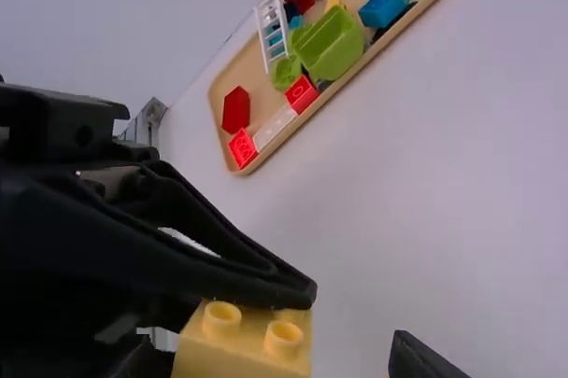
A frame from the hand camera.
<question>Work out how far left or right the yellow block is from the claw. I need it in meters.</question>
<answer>Left: 0.008 metres</answer>
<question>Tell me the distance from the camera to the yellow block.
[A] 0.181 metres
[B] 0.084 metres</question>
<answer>B</answer>
